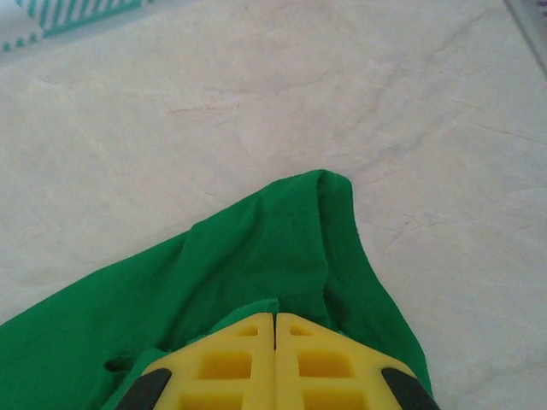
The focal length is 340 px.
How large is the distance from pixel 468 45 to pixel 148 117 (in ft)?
0.849

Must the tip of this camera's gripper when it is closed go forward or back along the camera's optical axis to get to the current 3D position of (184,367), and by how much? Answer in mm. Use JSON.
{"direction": "back", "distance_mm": 28}

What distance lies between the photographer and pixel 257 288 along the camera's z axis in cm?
22.6

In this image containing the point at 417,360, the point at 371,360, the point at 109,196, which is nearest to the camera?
the point at 371,360

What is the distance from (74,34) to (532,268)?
402 millimetres

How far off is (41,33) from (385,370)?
0.368 meters

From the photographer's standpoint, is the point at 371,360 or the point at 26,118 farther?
the point at 26,118

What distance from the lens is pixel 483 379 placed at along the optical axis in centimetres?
21.8

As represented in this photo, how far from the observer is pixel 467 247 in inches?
9.21

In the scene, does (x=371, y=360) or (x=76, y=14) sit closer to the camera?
(x=371, y=360)

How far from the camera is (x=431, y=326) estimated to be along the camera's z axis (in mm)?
226

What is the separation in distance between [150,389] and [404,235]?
8.44 inches

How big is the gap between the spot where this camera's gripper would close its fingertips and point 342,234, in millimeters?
145

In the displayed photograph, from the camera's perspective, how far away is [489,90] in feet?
0.833

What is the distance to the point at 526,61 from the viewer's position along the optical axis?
0.257 metres

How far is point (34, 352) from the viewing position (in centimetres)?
22.5

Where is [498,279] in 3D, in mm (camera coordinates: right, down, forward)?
(158, 51, 229)

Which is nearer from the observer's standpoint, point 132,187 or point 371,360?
point 371,360

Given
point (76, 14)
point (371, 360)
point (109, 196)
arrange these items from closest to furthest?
point (371, 360) < point (109, 196) < point (76, 14)

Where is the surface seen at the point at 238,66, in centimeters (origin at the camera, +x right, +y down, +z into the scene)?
(-2.5, -11.2, 26.8)

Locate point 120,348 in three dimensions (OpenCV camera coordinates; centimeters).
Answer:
(-10.0, 9.6, 22.3)

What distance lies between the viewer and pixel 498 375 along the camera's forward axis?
0.218 m

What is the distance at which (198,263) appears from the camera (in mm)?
227

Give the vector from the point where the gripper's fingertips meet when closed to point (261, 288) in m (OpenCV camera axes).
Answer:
(-0.007, 0.020, 0.132)

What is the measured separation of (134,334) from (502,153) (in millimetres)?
292

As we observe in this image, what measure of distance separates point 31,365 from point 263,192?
0.194m

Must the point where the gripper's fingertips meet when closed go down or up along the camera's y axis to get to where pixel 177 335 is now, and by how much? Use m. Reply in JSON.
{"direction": "down", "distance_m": 0.052}
